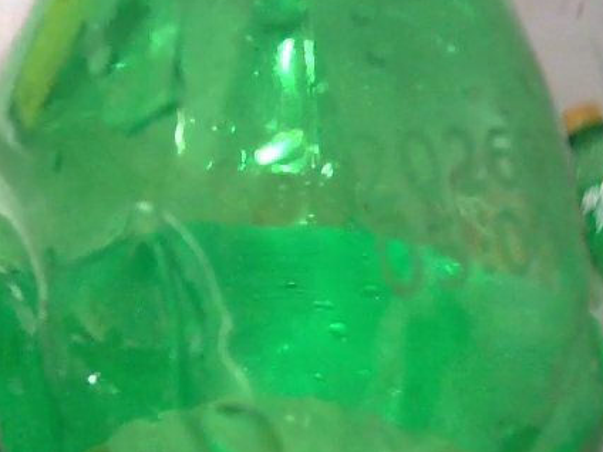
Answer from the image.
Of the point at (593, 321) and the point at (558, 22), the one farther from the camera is the point at (558, 22).
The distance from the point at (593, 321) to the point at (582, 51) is 9 in.
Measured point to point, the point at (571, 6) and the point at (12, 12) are 20 in apart.
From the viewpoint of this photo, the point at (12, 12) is 21 in away.
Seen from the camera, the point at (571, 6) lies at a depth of 19 in.
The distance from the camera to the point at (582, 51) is 18 in.
